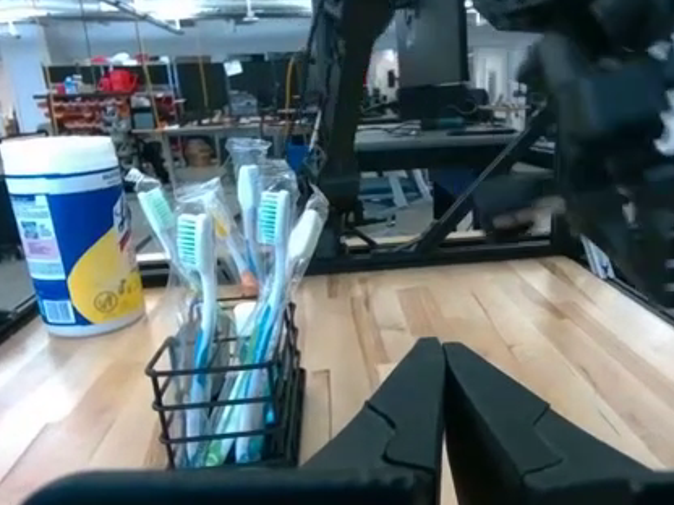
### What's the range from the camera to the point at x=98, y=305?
About 64.3 centimeters.

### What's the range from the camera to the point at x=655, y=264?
About 28.7 centimeters.

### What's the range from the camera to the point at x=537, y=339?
About 52.5 centimeters.

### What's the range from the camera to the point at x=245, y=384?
About 33.1 centimeters.

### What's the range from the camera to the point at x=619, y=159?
About 28.8 centimeters.

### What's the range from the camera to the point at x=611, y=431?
About 36.5 centimeters.

